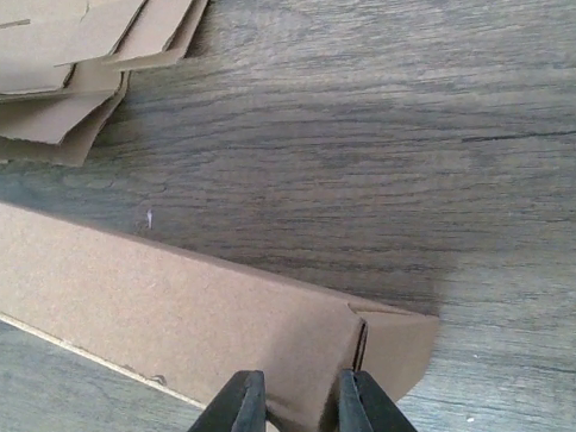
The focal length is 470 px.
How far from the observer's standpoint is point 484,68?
0.224 m

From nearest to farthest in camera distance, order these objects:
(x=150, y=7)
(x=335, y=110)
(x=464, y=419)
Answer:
(x=464, y=419) → (x=335, y=110) → (x=150, y=7)

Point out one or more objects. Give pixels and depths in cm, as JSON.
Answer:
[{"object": "box", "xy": [154, 304], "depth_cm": 11.6}]

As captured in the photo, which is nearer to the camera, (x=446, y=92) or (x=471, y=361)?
(x=471, y=361)

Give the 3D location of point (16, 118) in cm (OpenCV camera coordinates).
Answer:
(-18.2, -6.5, 31.2)

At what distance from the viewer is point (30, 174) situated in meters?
0.347

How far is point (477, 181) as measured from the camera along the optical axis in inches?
8.55

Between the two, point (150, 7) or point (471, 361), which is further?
point (150, 7)

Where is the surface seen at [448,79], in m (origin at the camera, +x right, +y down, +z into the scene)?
(0.080, -0.068, 0.231)

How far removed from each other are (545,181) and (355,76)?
10.9 cm

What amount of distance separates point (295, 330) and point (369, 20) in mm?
205

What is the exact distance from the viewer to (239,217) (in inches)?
10.52

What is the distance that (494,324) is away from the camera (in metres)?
0.205

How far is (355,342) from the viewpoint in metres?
0.099

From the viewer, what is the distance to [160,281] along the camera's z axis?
0.119 meters

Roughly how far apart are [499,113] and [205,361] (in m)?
0.183

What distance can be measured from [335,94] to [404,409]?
16.5cm

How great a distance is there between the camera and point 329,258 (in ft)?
0.791
